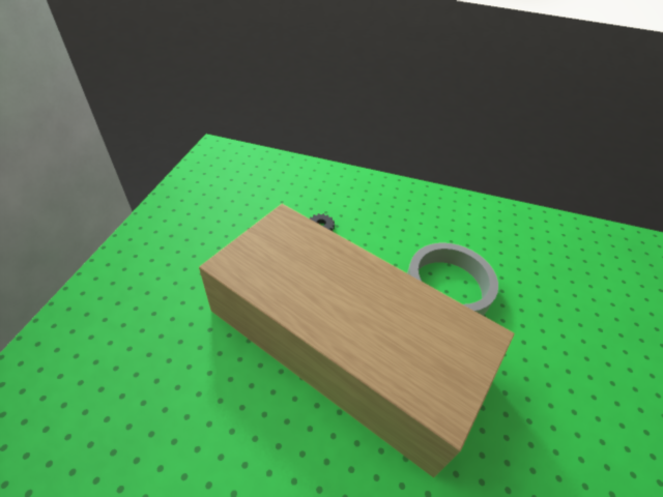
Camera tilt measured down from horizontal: 47 deg
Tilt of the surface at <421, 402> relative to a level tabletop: 0 deg
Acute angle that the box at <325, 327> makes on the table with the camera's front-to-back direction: 58 deg
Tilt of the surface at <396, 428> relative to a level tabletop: 90 deg
